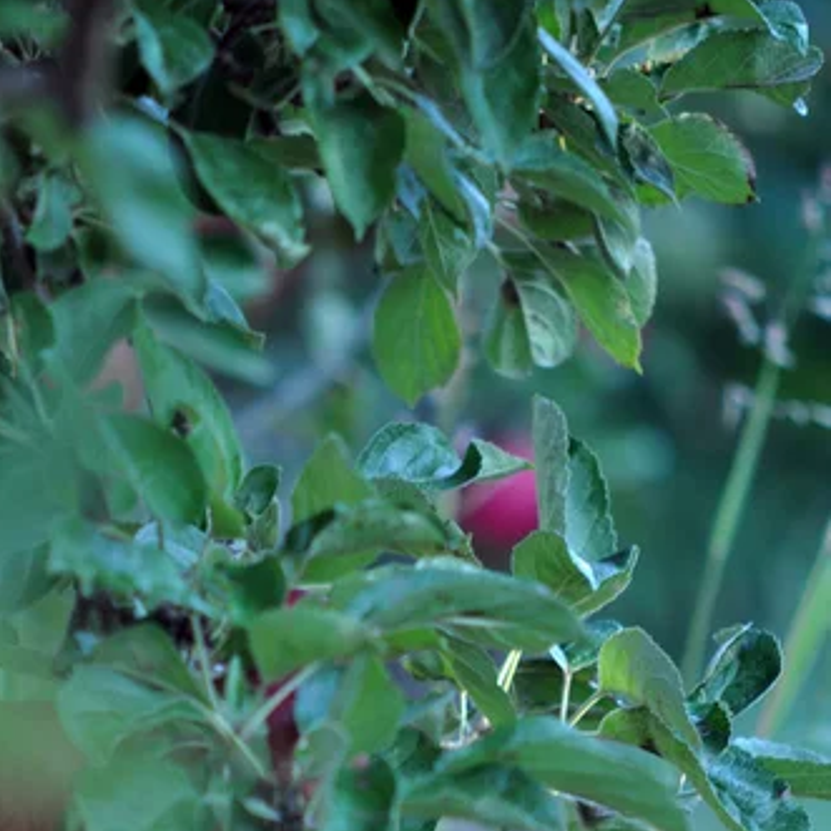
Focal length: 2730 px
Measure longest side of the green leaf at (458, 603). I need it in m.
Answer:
About 0.076 meters.
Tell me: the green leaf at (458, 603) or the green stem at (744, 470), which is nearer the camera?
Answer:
The green leaf.
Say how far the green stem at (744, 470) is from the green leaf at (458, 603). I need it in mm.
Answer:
About 674 millimeters.
